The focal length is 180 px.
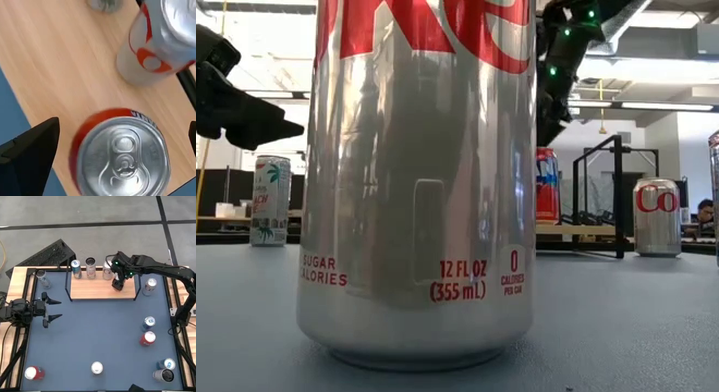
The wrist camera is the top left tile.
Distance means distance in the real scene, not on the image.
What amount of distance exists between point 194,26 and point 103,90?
0.441 feet

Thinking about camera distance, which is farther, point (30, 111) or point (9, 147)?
point (30, 111)

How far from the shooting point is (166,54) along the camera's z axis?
0.121 metres

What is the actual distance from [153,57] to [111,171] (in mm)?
87

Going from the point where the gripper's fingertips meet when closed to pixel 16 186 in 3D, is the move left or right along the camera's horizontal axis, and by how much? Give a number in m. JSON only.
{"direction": "left", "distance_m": 0.049}

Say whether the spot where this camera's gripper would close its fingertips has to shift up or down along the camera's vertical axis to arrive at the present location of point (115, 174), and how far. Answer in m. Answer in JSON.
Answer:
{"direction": "down", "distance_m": 0.030}

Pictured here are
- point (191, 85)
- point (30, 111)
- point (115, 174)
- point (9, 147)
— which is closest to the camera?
point (9, 147)

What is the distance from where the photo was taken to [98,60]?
0.231 metres

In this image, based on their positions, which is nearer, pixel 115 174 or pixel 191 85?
pixel 115 174

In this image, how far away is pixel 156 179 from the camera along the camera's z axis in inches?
4.52

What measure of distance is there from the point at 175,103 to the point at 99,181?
0.163m

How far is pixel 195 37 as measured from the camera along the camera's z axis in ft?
0.359

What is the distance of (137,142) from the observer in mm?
116

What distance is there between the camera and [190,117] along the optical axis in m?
0.230

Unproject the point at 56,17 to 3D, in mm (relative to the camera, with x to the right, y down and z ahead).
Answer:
(-53, -104, 234)

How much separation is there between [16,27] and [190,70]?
253 millimetres

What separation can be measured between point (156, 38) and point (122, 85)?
114 millimetres

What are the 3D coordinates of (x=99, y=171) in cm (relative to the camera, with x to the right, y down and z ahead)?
(0.1, 4.7, 11.4)

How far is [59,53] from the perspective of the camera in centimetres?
22.9

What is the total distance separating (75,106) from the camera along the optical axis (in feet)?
0.730

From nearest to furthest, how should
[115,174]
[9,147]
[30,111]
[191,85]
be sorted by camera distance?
[9,147] → [115,174] → [30,111] → [191,85]

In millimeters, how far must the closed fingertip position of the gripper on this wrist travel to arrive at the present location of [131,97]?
124

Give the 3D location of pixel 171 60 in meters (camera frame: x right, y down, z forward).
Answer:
(0.053, -0.027, 0.124)

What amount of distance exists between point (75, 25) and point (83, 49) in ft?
0.113

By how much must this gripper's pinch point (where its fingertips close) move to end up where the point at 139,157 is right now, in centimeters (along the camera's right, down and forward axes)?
(0.9, 2.0, 0.7)

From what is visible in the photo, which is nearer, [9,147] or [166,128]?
[9,147]

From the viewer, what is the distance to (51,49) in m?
0.229
